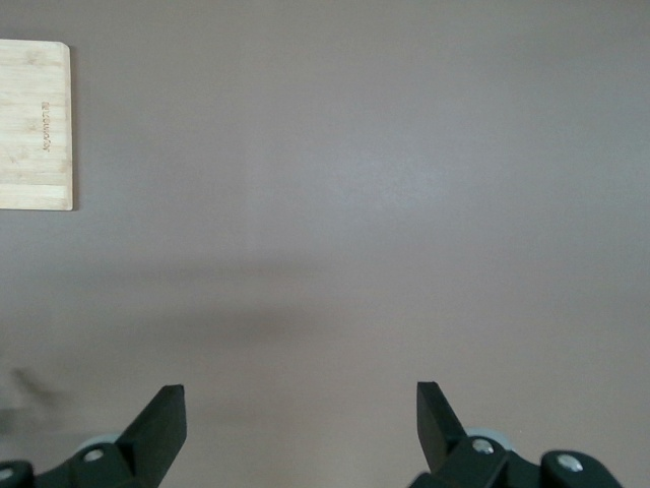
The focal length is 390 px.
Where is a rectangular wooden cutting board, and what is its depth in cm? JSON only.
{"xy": [35, 66], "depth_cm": 56.0}
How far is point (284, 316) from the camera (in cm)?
60.9
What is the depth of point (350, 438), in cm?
62.8
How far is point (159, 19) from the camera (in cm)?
56.7
